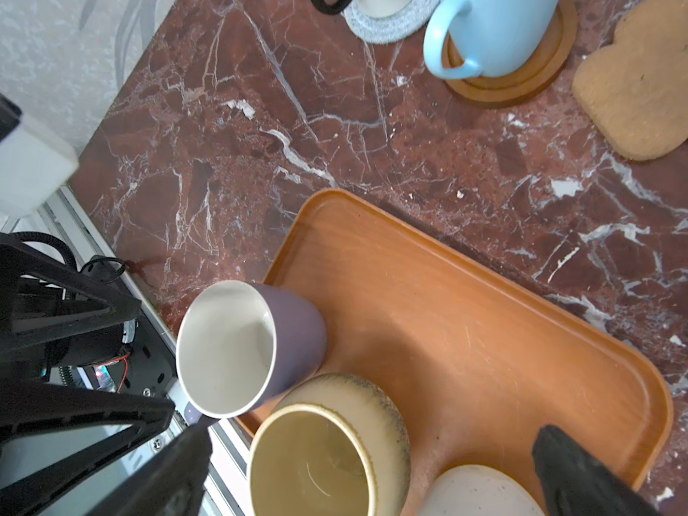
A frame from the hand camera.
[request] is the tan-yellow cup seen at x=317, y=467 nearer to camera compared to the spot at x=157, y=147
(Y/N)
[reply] Y
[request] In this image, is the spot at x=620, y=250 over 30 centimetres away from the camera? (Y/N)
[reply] N
